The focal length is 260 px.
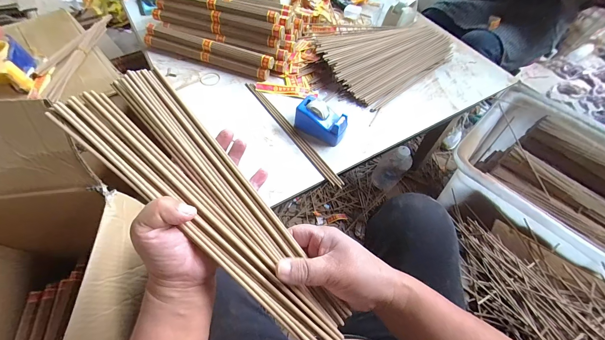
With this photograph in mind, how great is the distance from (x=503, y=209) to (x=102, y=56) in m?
1.14

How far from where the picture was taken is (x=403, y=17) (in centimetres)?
71.7

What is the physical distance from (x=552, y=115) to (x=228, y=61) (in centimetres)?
94.0

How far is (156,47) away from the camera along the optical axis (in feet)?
2.03

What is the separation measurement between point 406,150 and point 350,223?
302 mm

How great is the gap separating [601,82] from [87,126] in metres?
2.23

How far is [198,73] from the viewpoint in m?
0.59

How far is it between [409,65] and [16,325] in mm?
1069

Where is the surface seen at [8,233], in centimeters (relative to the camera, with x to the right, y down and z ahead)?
(-63.7, 13.8, 55.6)

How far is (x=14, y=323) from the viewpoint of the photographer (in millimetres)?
556

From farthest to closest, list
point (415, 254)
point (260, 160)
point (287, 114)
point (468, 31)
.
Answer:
point (468, 31), point (287, 114), point (260, 160), point (415, 254)

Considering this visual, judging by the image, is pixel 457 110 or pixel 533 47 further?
pixel 533 47

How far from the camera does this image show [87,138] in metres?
0.22

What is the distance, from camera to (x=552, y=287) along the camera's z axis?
536 millimetres

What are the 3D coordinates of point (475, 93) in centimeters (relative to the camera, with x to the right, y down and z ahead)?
(41.5, -18.4, 61.6)

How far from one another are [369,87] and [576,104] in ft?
4.66

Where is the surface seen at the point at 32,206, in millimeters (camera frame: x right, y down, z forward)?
(-624, 84, 593)

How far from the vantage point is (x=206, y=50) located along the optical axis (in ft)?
1.95

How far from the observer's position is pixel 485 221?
2.178 ft

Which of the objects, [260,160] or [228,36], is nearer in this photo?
[260,160]

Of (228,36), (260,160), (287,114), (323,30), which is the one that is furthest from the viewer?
(323,30)

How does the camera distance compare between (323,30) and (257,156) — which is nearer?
(257,156)

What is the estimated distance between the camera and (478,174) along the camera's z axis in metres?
0.64
